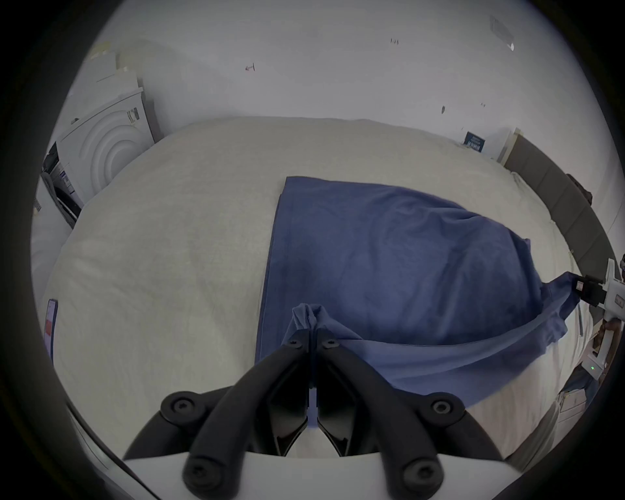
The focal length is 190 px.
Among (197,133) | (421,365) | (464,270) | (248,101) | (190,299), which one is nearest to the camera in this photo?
(421,365)

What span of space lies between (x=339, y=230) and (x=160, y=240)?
27.4 centimetres

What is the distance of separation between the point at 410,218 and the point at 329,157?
241 mm

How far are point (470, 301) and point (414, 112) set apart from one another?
96.3 cm

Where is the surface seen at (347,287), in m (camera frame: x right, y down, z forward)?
(0.037, 0.041, 0.199)

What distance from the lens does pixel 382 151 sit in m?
0.45

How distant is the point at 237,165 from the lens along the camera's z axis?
1.153 feet

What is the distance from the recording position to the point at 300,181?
1.010ft

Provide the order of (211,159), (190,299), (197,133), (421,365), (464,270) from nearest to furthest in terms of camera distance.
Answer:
1. (421,365)
2. (190,299)
3. (464,270)
4. (211,159)
5. (197,133)

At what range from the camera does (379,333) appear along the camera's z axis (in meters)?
0.17

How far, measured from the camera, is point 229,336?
162 millimetres

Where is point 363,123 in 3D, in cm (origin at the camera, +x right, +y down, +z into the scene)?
(21.7, -54.8, 65.7)

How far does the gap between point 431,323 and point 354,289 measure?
10.1 centimetres

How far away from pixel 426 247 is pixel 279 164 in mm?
316

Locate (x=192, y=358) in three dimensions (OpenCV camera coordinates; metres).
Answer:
(-0.125, 0.111, 0.142)

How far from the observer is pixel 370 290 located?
19.7 centimetres

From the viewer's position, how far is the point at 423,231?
0.25m

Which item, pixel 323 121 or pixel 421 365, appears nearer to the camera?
pixel 421 365

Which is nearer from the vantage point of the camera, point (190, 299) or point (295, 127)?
point (190, 299)

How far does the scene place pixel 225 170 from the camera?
339 millimetres

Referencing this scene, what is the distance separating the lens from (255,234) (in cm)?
23.8

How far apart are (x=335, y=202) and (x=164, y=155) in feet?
1.96

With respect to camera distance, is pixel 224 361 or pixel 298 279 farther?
pixel 298 279
